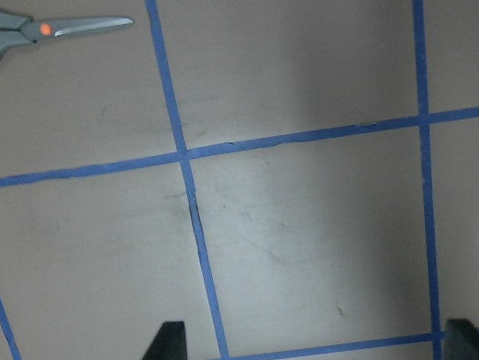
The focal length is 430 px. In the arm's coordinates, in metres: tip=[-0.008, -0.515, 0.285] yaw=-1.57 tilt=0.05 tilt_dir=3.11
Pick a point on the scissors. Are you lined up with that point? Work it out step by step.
Scissors: at (6, 31)
Going straight down, the gripper lands at: (302, 185)
Gap right in the image: about -0.268 m
Gap up in the image: about 0.146 m
Image right, in the arm's axes = (cos(yaw), sin(yaw)) = (cos(-1.57), sin(-1.57)) = (0.001, -1.000)
Image up, in the arm's axes = (-sin(yaw), cos(yaw)) = (1.000, 0.001)
Move = gap right * image right + gap up * image up = -0.268 * (0.001, -1.000) + 0.146 * (1.000, 0.001) = (0.146, 0.268) m
New position = tip + move = (-0.008, -0.515) + (0.146, 0.268) = (0.138, -0.247) m
Distance to move = sqrt(0.146^2 + 0.268^2) = 0.305 m
Lined up (within 0.02 m)? 0.305 >= 0.02, so no
